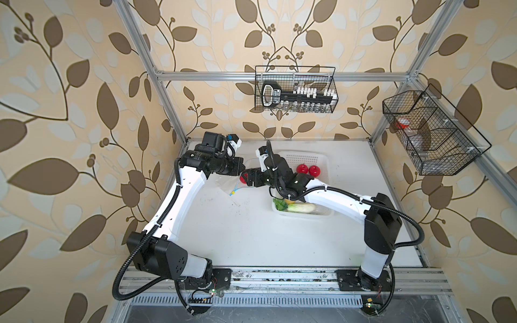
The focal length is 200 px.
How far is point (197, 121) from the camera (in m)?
1.162
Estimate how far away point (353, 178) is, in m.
1.046
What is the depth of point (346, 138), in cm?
125.4
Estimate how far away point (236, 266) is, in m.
0.786
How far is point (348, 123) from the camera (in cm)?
116.5
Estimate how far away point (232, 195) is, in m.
0.755
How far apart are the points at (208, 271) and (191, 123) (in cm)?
82.2
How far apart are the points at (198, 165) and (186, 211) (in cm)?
11.7
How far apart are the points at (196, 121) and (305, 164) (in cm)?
67.8
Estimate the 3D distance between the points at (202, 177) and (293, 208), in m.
0.498
